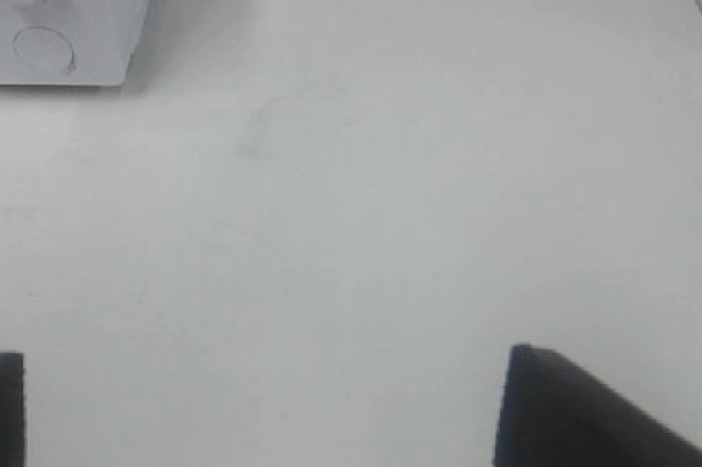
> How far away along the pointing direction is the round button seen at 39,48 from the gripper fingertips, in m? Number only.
0.407
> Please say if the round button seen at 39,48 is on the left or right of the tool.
left
